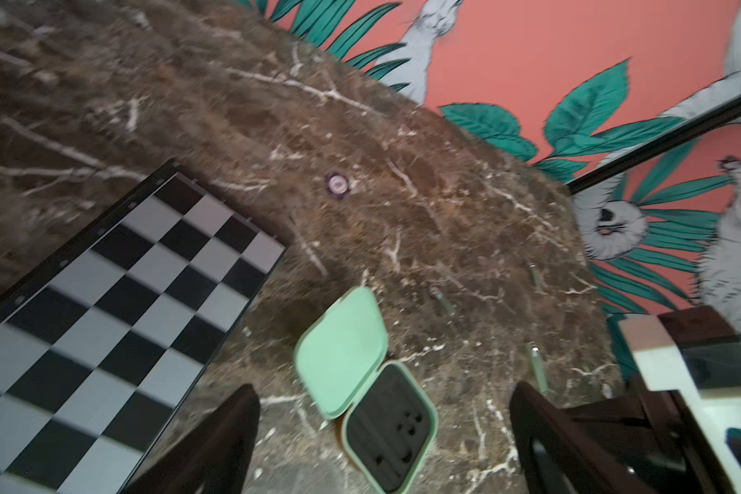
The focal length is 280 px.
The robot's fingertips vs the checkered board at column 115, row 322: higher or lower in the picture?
Lower
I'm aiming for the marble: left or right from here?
Left
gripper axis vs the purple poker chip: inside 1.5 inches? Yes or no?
No
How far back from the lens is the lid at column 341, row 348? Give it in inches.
11.4 inches
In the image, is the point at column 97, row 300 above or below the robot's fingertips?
Above
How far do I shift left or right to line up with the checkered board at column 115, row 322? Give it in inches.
Left by 8.4 inches
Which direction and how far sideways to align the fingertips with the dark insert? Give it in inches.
Right by 0.3 inches
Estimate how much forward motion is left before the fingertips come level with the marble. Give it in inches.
11.5 inches
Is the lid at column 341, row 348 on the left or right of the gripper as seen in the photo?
Left
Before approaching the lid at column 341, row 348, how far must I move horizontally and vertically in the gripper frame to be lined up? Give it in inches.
Left by 1.7 inches / down by 5.4 inches
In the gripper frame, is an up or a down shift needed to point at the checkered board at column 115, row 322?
Down
